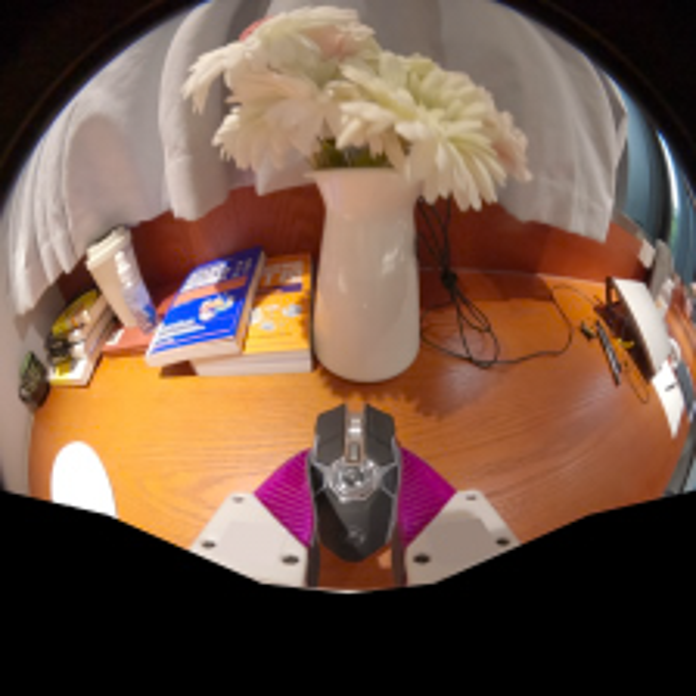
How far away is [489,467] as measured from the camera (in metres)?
0.227

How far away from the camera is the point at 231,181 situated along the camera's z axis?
270mm

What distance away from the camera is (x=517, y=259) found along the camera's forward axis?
1.491ft

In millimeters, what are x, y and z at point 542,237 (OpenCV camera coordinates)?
(398, -225, 417)

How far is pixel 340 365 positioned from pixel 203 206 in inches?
8.74

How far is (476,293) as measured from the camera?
1.383 ft

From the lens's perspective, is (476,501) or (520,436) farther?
(520,436)

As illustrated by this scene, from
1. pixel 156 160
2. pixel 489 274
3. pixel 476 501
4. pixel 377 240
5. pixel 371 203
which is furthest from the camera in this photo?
pixel 489 274

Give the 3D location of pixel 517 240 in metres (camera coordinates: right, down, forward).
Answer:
(0.329, -0.207, 0.425)

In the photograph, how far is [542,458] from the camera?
223mm

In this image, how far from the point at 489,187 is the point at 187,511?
0.348 m

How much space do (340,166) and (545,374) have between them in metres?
0.352

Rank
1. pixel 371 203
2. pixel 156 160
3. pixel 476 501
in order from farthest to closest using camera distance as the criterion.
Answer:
1. pixel 156 160
2. pixel 371 203
3. pixel 476 501

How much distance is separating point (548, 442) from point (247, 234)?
519 mm

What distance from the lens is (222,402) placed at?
0.940 ft

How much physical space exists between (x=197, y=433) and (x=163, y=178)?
0.366m

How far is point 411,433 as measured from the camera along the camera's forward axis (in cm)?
26.0

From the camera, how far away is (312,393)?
0.296 meters

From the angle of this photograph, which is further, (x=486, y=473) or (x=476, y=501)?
(x=486, y=473)

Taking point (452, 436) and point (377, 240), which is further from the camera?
point (452, 436)

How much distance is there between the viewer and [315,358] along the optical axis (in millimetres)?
328

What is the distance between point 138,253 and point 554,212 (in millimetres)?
677

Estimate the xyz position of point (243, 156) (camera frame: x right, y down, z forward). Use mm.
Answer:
(-72, -131, 142)
